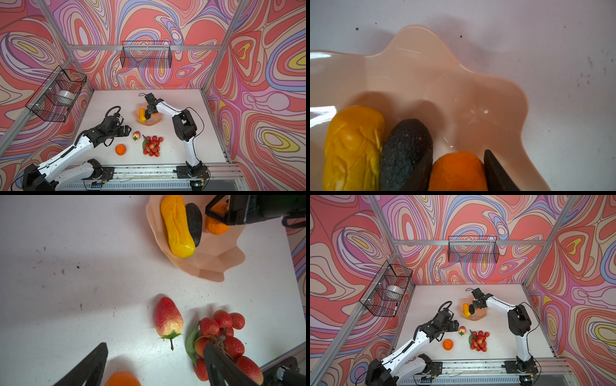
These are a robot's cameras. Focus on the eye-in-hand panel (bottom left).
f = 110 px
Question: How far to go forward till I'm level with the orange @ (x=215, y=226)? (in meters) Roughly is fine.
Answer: 0.21

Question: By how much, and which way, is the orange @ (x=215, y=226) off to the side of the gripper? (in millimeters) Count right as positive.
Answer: +139

